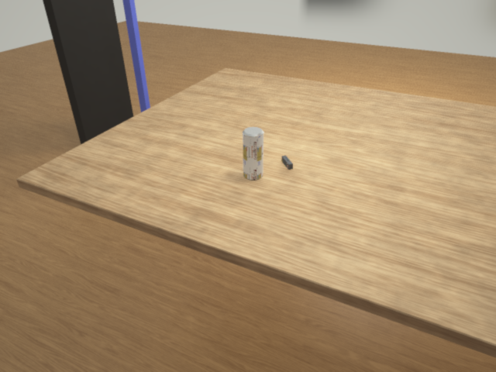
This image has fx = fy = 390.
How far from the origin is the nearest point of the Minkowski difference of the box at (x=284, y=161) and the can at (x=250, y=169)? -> 8 cm
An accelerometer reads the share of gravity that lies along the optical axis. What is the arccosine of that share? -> 57 degrees
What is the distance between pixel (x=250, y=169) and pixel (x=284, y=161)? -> 13 cm
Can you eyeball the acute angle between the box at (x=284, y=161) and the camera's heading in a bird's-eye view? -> 18 degrees
